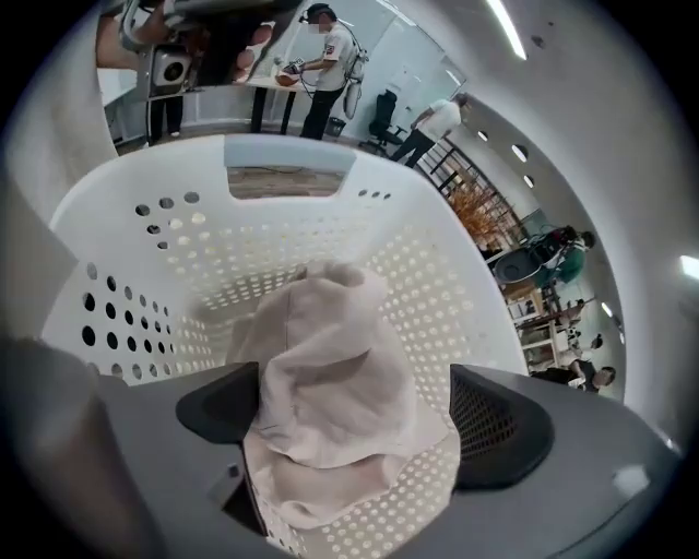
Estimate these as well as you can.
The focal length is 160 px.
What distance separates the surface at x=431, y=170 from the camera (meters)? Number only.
3.13
